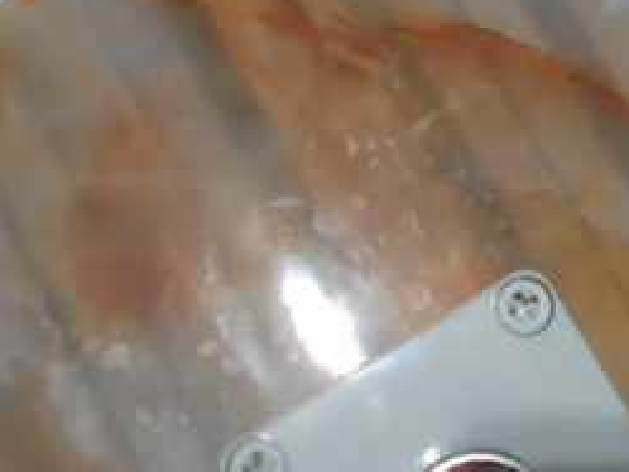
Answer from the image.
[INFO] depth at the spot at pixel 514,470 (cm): 21.4
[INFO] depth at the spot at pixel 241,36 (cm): 32.4
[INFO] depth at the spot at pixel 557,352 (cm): 22.0
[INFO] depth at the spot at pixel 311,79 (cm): 32.1
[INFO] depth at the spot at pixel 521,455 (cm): 21.7
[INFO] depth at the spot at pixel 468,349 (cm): 22.1
